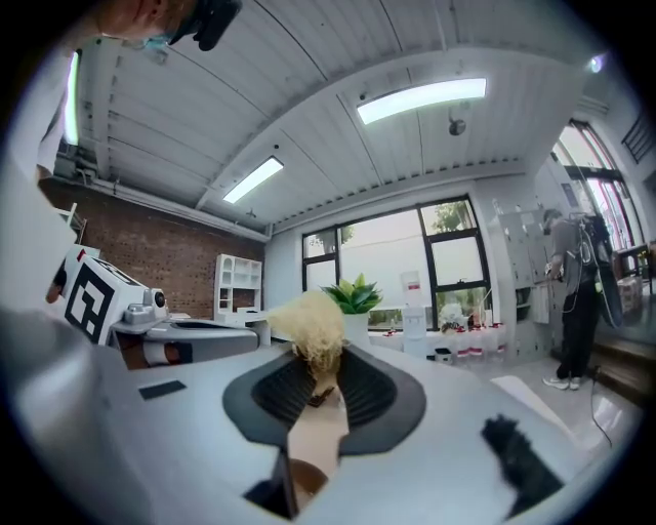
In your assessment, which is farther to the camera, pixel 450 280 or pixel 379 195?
pixel 379 195

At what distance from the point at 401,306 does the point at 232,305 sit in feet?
10.728

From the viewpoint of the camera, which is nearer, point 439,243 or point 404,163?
point 404,163

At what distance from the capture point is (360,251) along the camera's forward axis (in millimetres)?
2989

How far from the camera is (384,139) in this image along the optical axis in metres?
1.626

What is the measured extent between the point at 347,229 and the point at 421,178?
66.85 inches

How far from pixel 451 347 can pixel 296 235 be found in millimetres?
3593

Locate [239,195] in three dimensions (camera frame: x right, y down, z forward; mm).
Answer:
(-1362, -1022, 1990)

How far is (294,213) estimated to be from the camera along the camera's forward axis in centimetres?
341.2

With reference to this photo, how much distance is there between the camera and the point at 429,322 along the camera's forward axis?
216.0cm

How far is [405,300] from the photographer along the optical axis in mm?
1950

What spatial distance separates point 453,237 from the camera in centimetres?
218.3

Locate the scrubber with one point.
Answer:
(310,323)

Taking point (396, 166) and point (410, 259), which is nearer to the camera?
point (396, 166)

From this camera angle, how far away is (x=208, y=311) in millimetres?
2510

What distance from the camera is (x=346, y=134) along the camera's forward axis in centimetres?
157.9

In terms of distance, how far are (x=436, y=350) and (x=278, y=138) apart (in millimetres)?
3418

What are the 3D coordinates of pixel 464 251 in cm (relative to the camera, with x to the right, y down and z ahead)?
(220.5, -20.2, 207.3)
